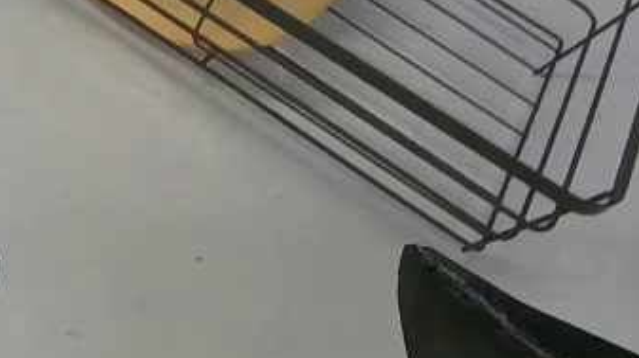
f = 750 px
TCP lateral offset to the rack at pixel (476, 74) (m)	right by 0.185
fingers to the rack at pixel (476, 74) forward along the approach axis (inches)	12.3
